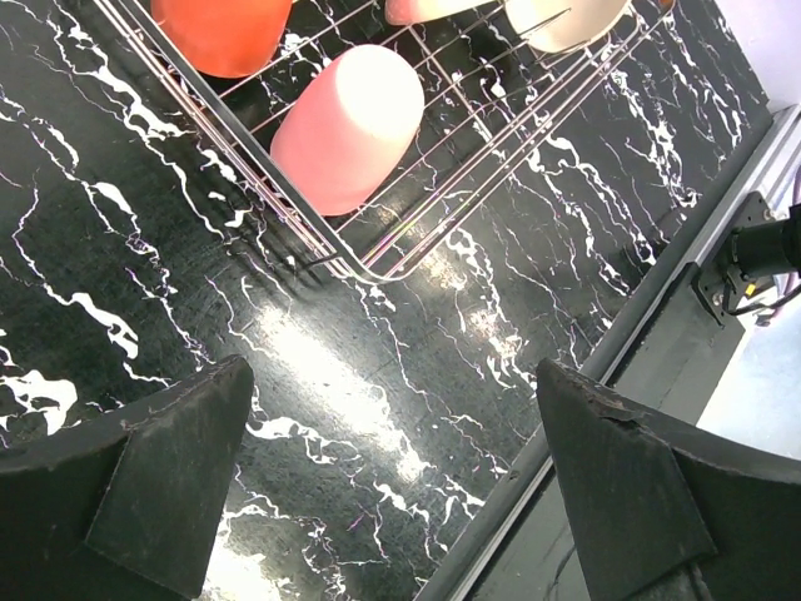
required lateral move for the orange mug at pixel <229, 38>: left
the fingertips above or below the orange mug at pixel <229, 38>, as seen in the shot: below
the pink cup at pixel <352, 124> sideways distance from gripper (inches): 1.0 to the left
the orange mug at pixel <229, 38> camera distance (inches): 11.6
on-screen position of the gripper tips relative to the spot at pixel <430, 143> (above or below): below
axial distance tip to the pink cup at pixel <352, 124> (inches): 6.1
